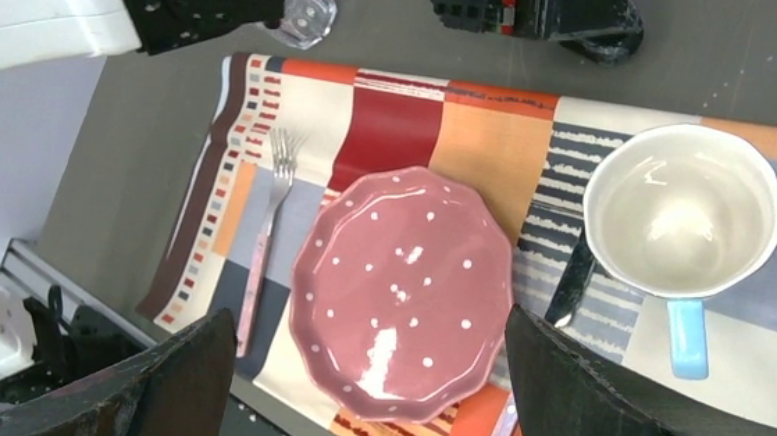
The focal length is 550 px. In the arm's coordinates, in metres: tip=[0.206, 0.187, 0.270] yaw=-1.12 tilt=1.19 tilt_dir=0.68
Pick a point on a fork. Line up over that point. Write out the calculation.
Fork: at (281, 143)
Where the gripper would land: (561, 362)
Gap right in the picture ≈ -0.246 m
Gap up in the picture ≈ 0.214 m
Picture right, in the arm's axes = (cos(yaw), sin(yaw)) = (cos(-1.12), sin(-1.12)) = (0.436, -0.900)
Picture up, in the arm's axes = (-sin(yaw), cos(yaw)) = (0.900, 0.436)
Move = gap right × picture right + gap up × picture up = -0.246 × (0.436, -0.900) + 0.214 × (0.900, 0.436) = (0.085, 0.315) m
New position = tip + move = (0.206, 0.187) + (0.085, 0.315) = (0.291, 0.502) m
Length of the move = √(0.085² + 0.315²) = 0.326 m
Lined up already (within 0.02 m)? 0.326 ≥ 0.02, so no
